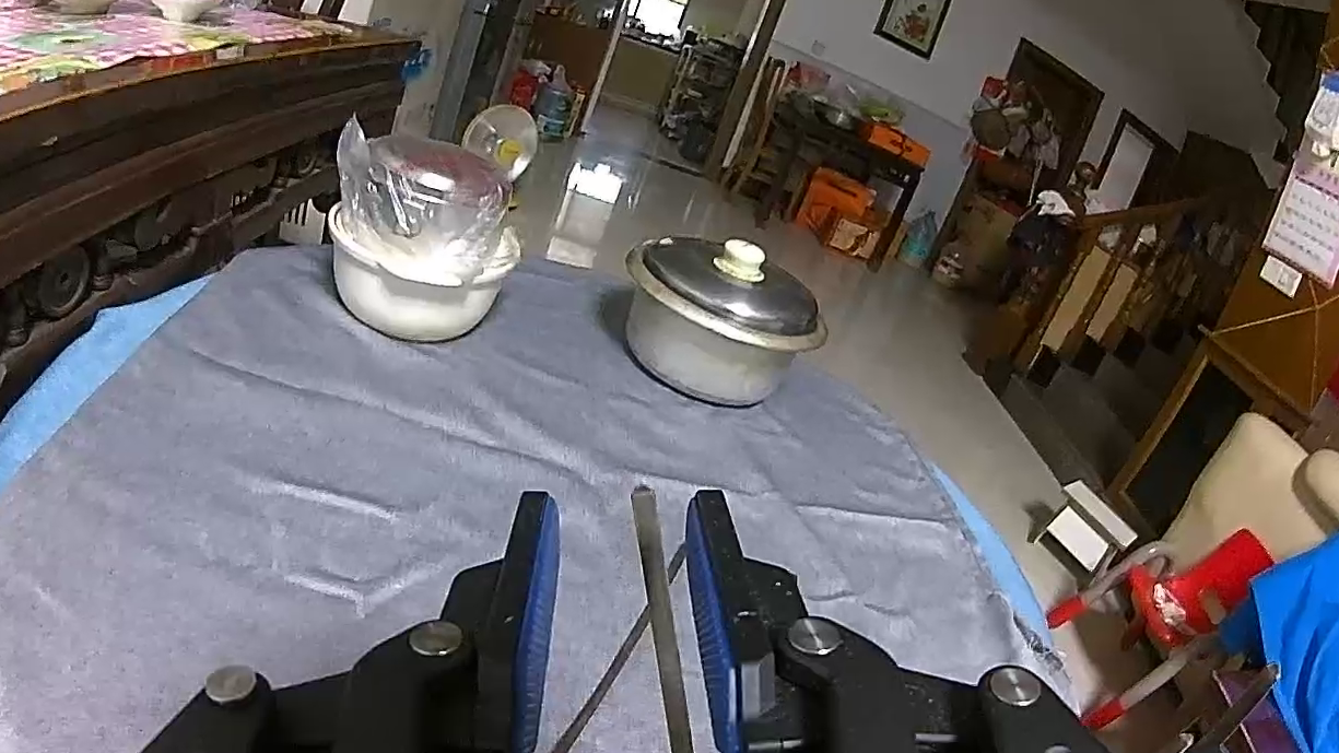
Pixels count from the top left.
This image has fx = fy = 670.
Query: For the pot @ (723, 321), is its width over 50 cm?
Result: No.
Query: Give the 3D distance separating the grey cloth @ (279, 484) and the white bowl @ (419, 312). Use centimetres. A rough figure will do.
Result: 22 cm.
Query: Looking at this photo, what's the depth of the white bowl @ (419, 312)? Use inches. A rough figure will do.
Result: 22 in.
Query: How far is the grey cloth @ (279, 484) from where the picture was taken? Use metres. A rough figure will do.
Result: 0.39 m.
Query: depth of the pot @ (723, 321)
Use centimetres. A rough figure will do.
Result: 61 cm.
